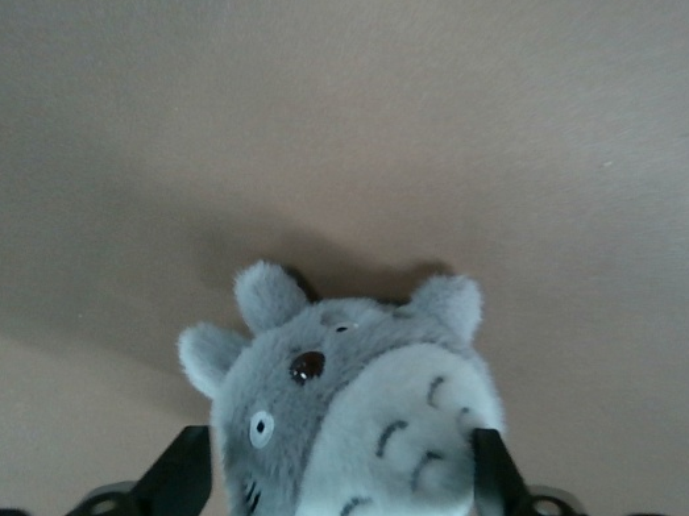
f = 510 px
Of the two, the surface at column 49, row 471 and the surface at column 407, row 96, the one nearest the camera is the surface at column 407, row 96.
The surface at column 232, row 241 appears at a camera distance of 18 centimetres.
In this image, the depth of the surface at column 52, row 325 is roughly 19 centimetres.
Taking depth into account, the surface at column 49, row 471 and the surface at column 52, row 325 are 7 centimetres apart.
The z-distance from the camera to the surface at column 633, row 438 is 19 centimetres.
